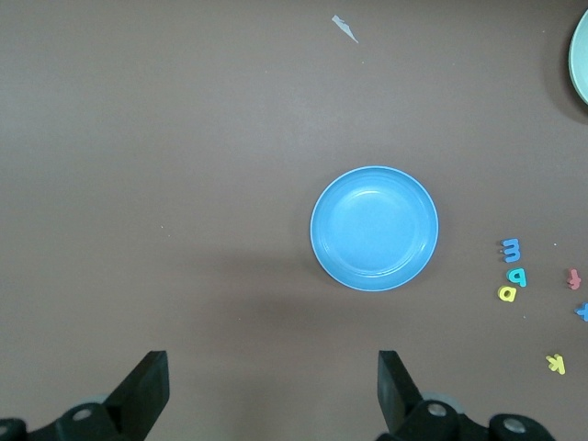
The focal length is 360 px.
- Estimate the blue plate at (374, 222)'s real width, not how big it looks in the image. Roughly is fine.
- 20 cm
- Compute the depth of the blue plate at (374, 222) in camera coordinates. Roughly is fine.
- 56 cm
